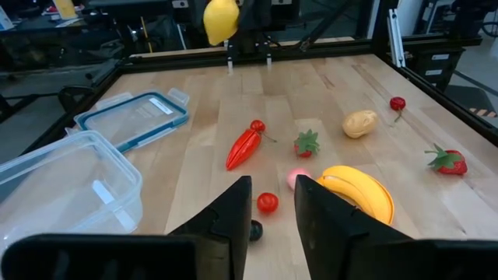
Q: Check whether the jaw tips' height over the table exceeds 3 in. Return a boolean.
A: True.
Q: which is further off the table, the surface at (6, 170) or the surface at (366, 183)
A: surface at (6, 170)
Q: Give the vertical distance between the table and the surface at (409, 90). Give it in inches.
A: 0.0
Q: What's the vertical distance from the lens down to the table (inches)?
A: 9.8
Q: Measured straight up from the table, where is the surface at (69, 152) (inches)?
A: 2.0
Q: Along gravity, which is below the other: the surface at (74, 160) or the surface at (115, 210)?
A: surface at (74, 160)
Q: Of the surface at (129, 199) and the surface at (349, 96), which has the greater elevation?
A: surface at (129, 199)
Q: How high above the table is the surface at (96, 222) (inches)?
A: 2.4
